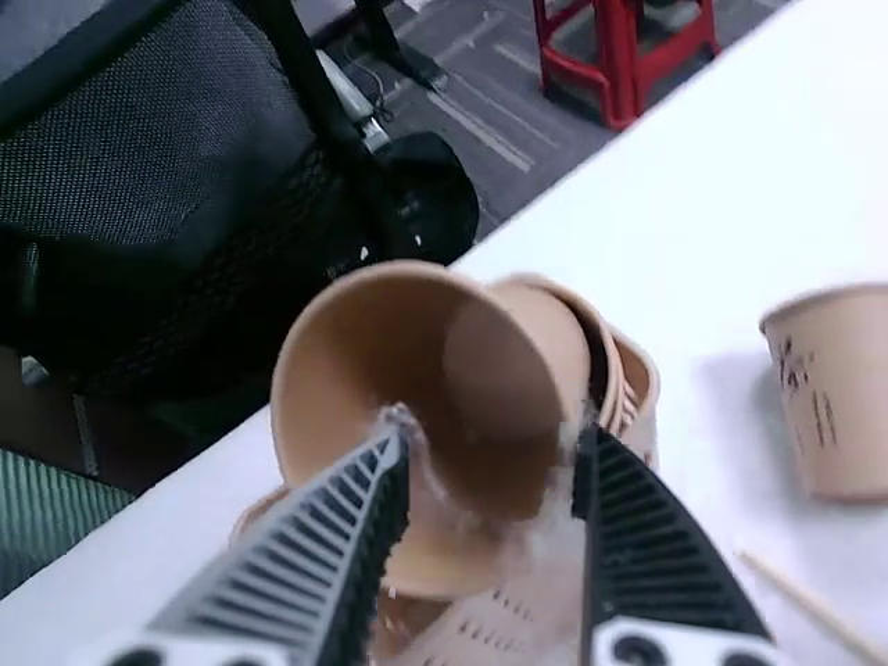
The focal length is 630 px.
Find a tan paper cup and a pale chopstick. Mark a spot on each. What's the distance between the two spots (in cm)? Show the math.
Tan paper cup: at (827, 336), depth ≈ 26.3 cm
Pale chopstick: at (799, 597), depth ≈ 27.1 cm
Gap across the image ≈ 11.2 cm
Depth gap = 27.1 - 26.3 = 0.8 cm
Distance = √(gap across the image² + depth gap²) = √(11.2² + 0.8²) = 11.2 cm
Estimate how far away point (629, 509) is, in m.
0.10
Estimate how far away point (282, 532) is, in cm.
9.8
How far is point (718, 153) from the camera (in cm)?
37.4
